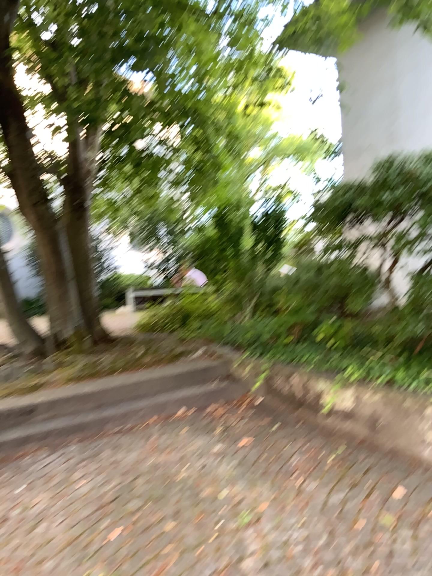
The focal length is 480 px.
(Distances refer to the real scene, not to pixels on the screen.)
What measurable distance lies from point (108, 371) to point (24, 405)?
910 mm

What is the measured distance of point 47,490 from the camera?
2.79m

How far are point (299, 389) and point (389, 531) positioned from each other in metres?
2.09

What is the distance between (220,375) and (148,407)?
89 centimetres

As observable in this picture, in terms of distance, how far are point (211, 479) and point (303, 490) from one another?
0.54 meters

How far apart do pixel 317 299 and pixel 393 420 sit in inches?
66.5

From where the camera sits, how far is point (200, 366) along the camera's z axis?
15.2 feet

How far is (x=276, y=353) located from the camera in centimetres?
432

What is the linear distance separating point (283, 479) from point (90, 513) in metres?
1.05

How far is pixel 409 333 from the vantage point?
3275 millimetres

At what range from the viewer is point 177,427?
11.8ft

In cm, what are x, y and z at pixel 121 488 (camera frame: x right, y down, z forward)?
(-53, 118, 273)

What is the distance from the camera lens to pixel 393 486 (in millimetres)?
2457

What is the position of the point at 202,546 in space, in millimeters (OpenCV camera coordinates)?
(-55, 1166, 2102)

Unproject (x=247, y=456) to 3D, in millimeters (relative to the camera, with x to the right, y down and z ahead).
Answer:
(201, 1086, 2963)

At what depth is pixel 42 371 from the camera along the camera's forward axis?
4.66 metres

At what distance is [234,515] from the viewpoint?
2322mm

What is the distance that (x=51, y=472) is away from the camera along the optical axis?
302 centimetres
